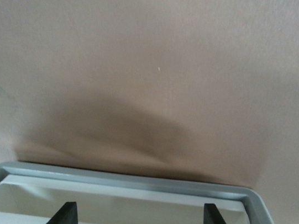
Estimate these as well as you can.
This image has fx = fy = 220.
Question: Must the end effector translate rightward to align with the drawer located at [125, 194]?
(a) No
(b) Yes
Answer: (a) No

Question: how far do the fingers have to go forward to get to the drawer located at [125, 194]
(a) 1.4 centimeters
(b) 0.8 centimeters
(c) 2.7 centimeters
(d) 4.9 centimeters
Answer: (d) 4.9 centimeters

